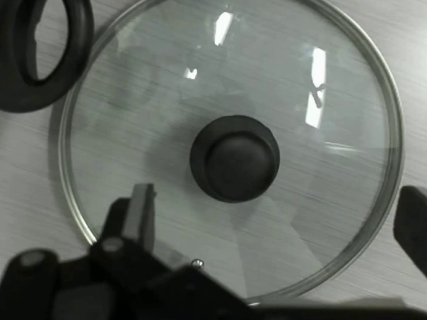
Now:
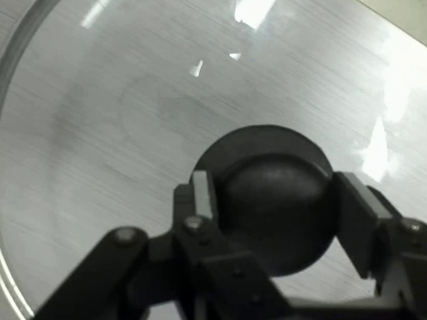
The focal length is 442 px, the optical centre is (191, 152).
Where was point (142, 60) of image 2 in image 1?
[262, 31]
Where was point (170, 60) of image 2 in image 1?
[290, 26]
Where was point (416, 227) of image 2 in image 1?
on the gripper
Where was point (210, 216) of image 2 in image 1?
on the gripper
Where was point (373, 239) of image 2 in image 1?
on the gripper
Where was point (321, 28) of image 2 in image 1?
out of view
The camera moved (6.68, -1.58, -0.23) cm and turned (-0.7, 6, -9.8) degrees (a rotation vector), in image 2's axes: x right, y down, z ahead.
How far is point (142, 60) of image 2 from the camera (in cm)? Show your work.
Same point in image 1: (262, 31)
Lens distortion: small
Without the rotation = (262, 31) rotated by (0.7, -6, 9.8) degrees = (235, 37)
Shift in x = 235 - 142 = 93 px
Pixels from centre = 235 - 191 = 44 px
Depth = (focal length × move right - pixels from centre × move ahead) / shift = (442 × 6.68 - 44 × (-0.23)) / 93 = (2952.56 - (-10.12)) / 93 = 2962.68 / 93 = 31.9 cm
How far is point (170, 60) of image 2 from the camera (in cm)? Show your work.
Same point in image 1: (290, 26)
Lens distortion: small
Without the rotation = (290, 26) rotated by (0.7, -6, 9.8) degrees = (263, 37)
Shift in x = 263 - 170 = 93 px
Pixels from centre = 263 - 191 = 72 px
Depth = (focal length × move right - pixels from centre × move ahead) / shift = (442 × 6.68 - 72 × (-0.23)) / 93 = (2952.56 - (-16.56)) / 93 = 2969.12 / 93 = 31.9 cm
